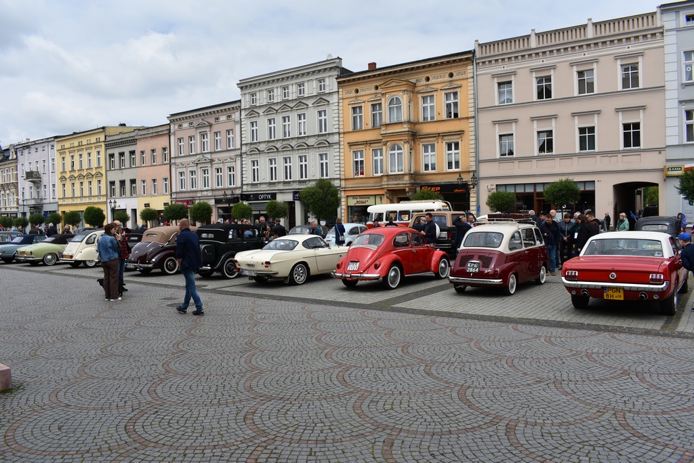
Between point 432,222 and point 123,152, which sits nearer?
point 432,222

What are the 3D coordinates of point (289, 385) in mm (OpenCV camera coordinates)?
(-667, 1770, 6184)

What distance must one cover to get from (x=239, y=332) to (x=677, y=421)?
643cm

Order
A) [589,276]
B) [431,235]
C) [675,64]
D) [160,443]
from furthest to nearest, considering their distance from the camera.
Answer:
[675,64]
[431,235]
[589,276]
[160,443]

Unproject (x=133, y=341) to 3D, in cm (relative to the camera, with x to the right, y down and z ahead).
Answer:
(-339, 175, 855)

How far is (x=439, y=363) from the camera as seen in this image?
6961 millimetres

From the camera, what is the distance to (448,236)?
68.0ft

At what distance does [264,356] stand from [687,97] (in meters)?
29.5

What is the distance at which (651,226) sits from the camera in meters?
18.9

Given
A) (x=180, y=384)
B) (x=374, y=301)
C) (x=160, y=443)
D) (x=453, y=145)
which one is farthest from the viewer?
(x=453, y=145)

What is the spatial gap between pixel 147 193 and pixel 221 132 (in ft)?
41.6

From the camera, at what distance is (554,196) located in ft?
95.1

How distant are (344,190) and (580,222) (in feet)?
83.1

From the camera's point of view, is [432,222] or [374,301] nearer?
[374,301]

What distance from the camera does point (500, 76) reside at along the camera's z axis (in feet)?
110

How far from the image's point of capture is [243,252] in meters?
16.5

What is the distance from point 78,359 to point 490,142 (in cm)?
3062

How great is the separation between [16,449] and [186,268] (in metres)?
6.37

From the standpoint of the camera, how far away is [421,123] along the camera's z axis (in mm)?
36938

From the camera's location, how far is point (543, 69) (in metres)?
32.0

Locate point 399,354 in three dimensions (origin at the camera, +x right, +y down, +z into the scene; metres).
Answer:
(0.73, 1.71, 7.47)

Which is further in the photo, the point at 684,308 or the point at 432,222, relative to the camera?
the point at 432,222

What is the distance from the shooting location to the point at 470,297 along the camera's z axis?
12617 millimetres
